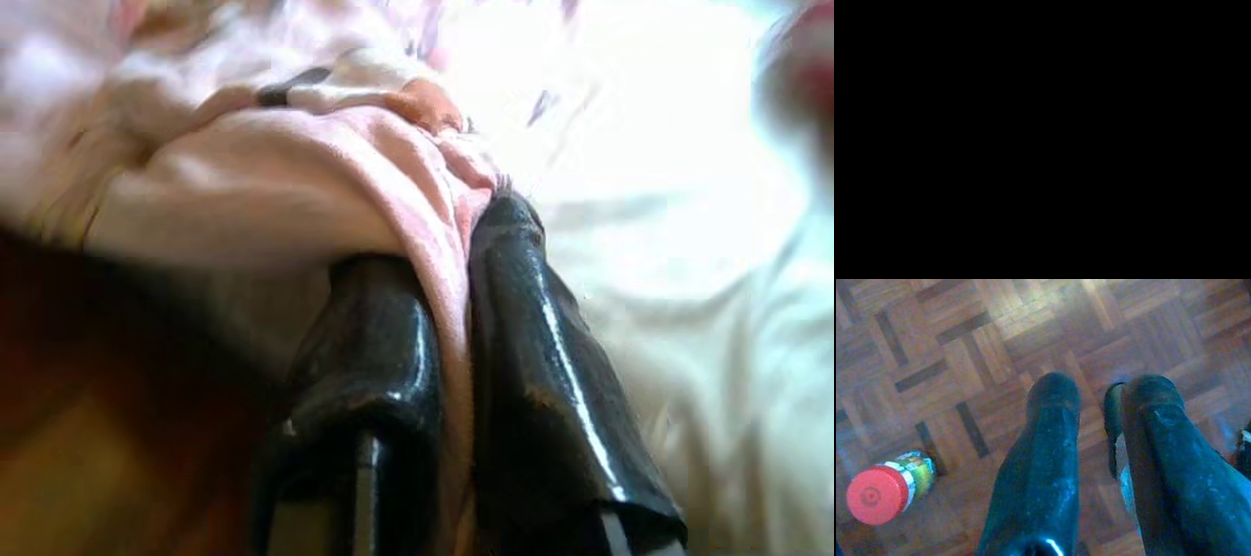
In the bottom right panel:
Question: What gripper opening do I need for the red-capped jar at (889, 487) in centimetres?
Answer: 9.8

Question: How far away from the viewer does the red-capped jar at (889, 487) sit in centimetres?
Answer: 55.8

